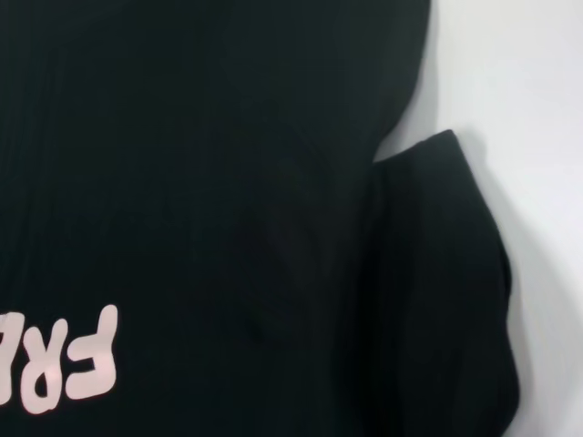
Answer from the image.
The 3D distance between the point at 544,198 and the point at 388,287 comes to 0.069 meters.
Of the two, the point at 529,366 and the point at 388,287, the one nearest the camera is the point at 529,366.
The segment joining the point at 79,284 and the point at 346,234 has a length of 0.174 meters.
